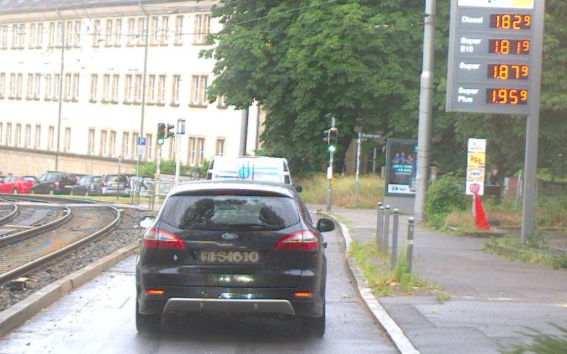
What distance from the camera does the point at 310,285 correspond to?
19206mm

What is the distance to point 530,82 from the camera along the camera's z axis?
43226mm

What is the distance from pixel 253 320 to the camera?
19.1 metres

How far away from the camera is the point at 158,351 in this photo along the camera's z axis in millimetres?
17805

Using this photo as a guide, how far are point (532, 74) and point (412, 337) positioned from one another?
23982 mm

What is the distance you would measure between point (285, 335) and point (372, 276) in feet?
36.7

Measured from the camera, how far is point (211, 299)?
753 inches

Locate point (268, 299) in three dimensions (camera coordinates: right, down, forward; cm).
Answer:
(-13, 109, 1918)

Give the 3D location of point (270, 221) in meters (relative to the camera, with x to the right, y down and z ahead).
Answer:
(-0.12, 0.39, 19.21)

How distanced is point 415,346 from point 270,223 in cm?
169

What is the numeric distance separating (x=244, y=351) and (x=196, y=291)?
1.19m

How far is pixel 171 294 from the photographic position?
19.1 m

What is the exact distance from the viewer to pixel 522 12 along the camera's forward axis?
4326cm

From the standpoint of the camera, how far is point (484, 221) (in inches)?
2077

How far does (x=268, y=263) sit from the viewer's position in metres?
19.2

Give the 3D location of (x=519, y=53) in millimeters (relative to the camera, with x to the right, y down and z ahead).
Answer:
(4743, -2464, 43271)
